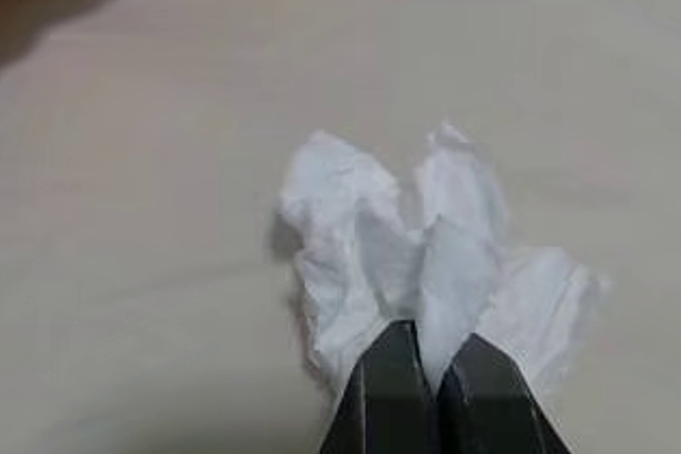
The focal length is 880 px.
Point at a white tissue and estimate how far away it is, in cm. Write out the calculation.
Location: (390, 251)
Endpoints: (296, 258), (571, 261)
Apparent size = sqrt((571 - 296)**2 + (261 - 258)**2) = 275 px
Real size ~ 3.9 cm
Depth = focal length * real size / apparent size = 880 * 3.9 / 275 = 12.5 cm
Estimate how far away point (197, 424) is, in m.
0.123
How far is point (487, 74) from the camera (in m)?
0.157
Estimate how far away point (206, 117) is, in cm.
14.9
